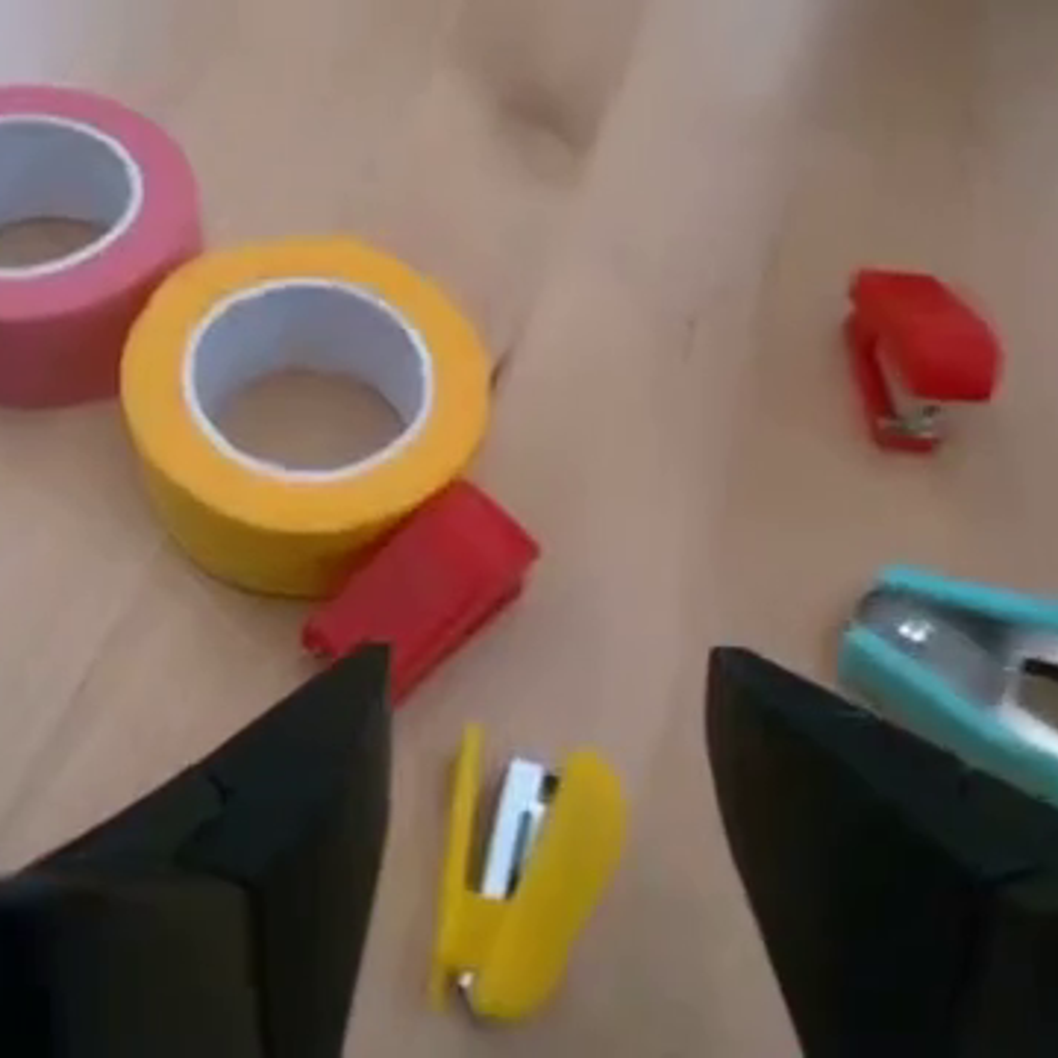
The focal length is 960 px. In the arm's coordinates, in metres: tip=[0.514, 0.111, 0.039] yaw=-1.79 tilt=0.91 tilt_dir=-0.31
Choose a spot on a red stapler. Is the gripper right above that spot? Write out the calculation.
Red stapler: at (424, 589)
Going straight down, the gripper lands at: (509, 783)
Offset right in the picture ≈ -0.015 m
Offset up in the picture ≈ 0.029 m
Picture right, in the arm's axes = (cos(yaw), sin(yaw)) = (cos(-1.79), sin(-1.79)) = (-0.217, -0.976)
Picture up, in the arm's axes = (-sin(yaw), cos(yaw)) = (0.976, -0.217)
Move = offset right × picture right + offset up × picture up = -0.015 × (-0.217, -0.976) + 0.029 × (0.976, -0.217) = (0.032, 0.008) m
Goal = tip + move = (0.514, 0.111) + (0.032, 0.008) = (0.546, 0.119) m
Length of the move = √(0.032² + 0.008²) = 0.033 m
Lined up (within 0.02 m)? 0.033 ≥ 0.02, so no
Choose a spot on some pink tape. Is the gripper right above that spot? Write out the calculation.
Pink tape: at (16, 239)
Going straight down, the gripper lands at: (509, 783)
Offset right in the picture ≈ -0.099 m
Offset up in the picture ≈ 0.110 m
Picture right, in the arm's axes = (cos(yaw), sin(yaw)) = (cos(-1.79), sin(-1.79)) = (-0.217, -0.976)
Picture up, in the arm's axes = (-sin(yaw), cos(yaw)) = (0.976, -0.217)
Move = offset right × picture right + offset up × picture up = -0.099 × (-0.217, -0.976) + 0.110 × (0.976, -0.217) = (0.129, 0.073) m
Goal = tip + move = (0.514, 0.111) + (0.129, 0.073) = (0.643, 0.184) m
Length of the move = √(0.129² + 0.073²) = 0.148 m
Lined up (within 0.02 m)? 0.148 ≥ 0.02, so no
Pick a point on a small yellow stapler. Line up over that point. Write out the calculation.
Small yellow stapler: at (518, 853)
Going straight down, the gripper lands at: (509, 783)
Offset right in the picture ≈ 0.001 m
Offset up in the picture ≈ -0.010 m
Picture right, in the arm's axes = (cos(yaw), sin(yaw)) = (cos(-1.79), sin(-1.79)) = (-0.217, -0.976)
Picture up, in the arm's axes = (-sin(yaw), cos(yaw)) = (0.976, -0.217)
Move = offset right × picture right + offset up × picture up = 0.001 × (-0.217, -0.976) + (-0.010) × (0.976, -0.217) = (-0.010, 0.001) m
Goal = tip + move = (0.514, 0.111) + (-0.010, 0.001) = (0.504, 0.112) m
Length of the move = √((-0.010)² + 0.001²) = 0.010 m
Already lined up (within 0.02 m)? 0.010 < 0.02, so yes
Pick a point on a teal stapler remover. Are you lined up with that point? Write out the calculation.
Teal stapler remover: at (956, 700)
Going straight down, the gripper lands at: (509, 783)
Offset right in the picture ≈ 0.074 m
Offset up in the picture ≈ 0.016 m
Picture right, in the arm's axes = (cos(yaw), sin(yaw)) = (cos(-1.79), sin(-1.79)) = (-0.217, -0.976)
Picture up, in the arm's axes = (-sin(yaw), cos(yaw)) = (0.976, -0.217)
Move = offset right × picture right + offset up × picture up = 0.074 × (-0.217, -0.976) + 0.016 × (0.976, -0.217) = (0.000, -0.076) m
Goal = tip + move = (0.514, 0.111) + (0.000, -0.076) = (0.514, 0.035) m
Length of the move = √(0.000² + (-0.076)²) = 0.076 m
Lined up (within 0.02 m)? 0.076 ≥ 0.02, so no
